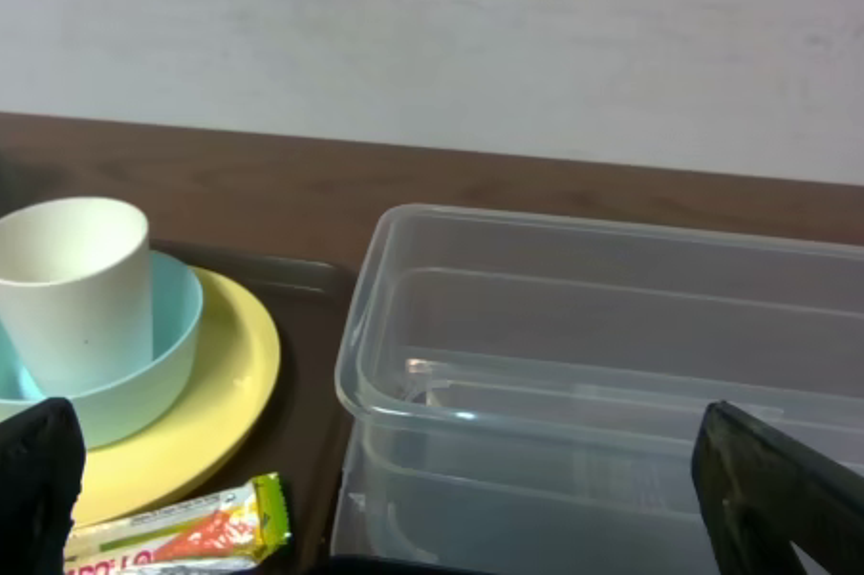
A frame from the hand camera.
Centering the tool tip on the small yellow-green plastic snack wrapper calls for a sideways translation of seven centimetres to the left.
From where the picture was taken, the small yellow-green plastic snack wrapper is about twenty-four centimetres away.
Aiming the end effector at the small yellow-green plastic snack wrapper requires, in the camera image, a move down.
